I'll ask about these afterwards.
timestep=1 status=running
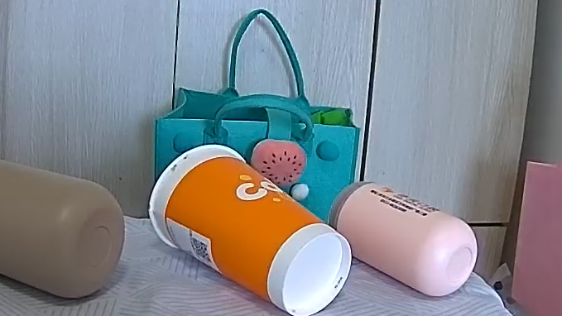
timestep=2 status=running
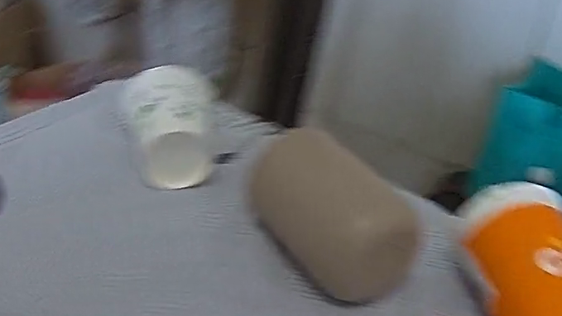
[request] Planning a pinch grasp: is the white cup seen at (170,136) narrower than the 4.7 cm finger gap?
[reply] No.
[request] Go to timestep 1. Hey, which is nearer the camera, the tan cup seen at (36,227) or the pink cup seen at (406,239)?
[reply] The tan cup.
